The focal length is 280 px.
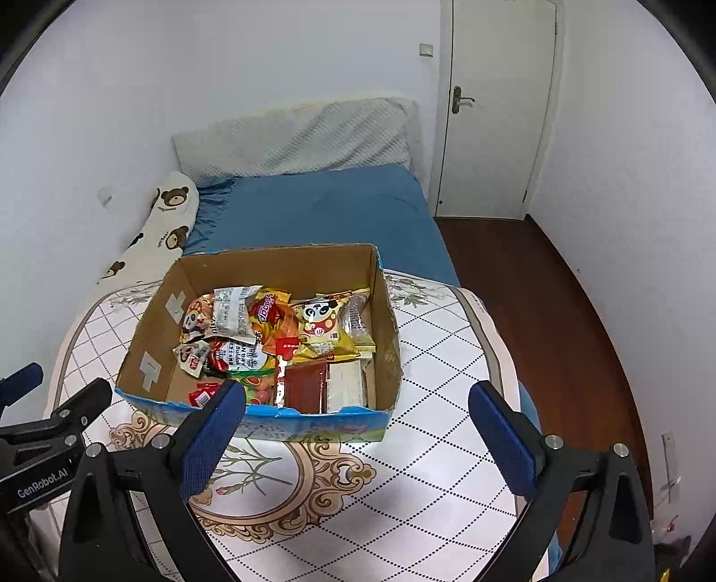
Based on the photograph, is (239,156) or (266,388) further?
(239,156)

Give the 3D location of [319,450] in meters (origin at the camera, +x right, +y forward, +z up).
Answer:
(-0.048, 0.327, -0.196)

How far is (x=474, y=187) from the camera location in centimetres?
185.5

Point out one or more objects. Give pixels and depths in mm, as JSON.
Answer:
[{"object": "dark red flat pack", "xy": [303, 385], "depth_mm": 350}, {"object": "round table", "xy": [448, 358], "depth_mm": 413}, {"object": "white door", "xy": [496, 108], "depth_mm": 1315}, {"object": "silver packet", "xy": [232, 312], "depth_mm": 380}, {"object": "open cardboard box", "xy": [384, 314], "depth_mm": 368}, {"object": "yellow panda bag", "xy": [319, 326], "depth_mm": 366}]

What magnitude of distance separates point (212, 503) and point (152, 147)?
70.67 inches

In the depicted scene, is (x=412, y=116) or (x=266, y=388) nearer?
(x=266, y=388)

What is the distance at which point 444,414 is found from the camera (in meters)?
0.346

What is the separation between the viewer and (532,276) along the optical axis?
166.0cm

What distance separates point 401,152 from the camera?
1594 mm

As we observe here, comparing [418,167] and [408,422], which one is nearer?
[408,422]

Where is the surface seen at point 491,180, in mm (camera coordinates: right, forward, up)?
(1047, 1789, 942)

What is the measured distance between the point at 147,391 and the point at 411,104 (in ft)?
5.906

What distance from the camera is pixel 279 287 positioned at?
473mm

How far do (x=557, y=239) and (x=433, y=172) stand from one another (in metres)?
1.096

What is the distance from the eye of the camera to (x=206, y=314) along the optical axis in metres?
0.412

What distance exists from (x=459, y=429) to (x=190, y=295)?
1.669ft

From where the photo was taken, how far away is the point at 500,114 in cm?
134.6

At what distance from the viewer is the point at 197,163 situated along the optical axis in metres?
1.443
